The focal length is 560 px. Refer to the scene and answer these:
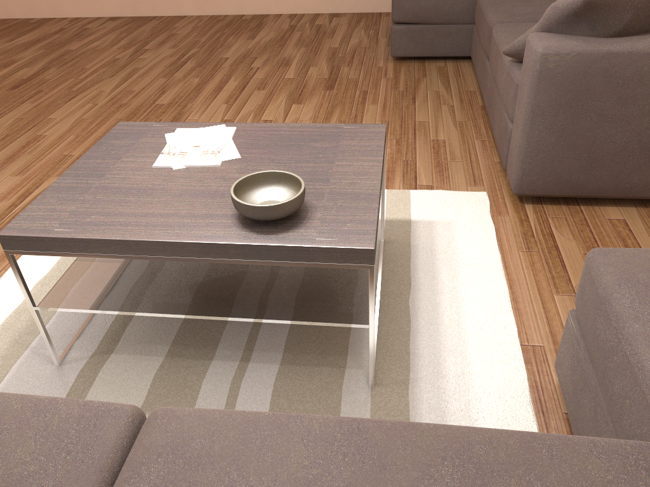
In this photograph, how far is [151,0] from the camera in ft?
21.1

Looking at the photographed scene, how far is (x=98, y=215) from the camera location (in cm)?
172

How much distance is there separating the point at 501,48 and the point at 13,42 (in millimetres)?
5063

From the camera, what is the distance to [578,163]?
8.35ft

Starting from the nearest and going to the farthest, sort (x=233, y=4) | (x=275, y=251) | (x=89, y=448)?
(x=89, y=448)
(x=275, y=251)
(x=233, y=4)

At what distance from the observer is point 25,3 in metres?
6.63

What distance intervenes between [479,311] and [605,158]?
1013mm

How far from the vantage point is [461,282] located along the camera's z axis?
2.25 metres

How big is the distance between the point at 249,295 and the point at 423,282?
78cm

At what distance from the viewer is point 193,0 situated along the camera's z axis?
20.9ft

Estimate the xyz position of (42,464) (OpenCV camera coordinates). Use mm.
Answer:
(-507, 396, 1008)

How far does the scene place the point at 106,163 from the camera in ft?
6.62

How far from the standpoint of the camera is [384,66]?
4598mm

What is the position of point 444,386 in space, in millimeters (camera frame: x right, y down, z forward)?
(384, 462, 1816)

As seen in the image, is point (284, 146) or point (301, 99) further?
point (301, 99)

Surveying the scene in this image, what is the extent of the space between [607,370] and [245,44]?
479 cm

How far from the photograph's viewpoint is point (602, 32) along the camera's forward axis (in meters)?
2.33

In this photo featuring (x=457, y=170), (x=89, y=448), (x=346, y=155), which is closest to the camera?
(x=89, y=448)

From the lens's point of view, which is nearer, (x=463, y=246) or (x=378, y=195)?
(x=378, y=195)

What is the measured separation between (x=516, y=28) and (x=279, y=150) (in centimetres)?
203

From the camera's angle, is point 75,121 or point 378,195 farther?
point 75,121

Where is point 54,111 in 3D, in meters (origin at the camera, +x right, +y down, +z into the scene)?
(-1.95, -0.95, 4.07)

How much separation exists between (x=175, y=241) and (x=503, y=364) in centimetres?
114
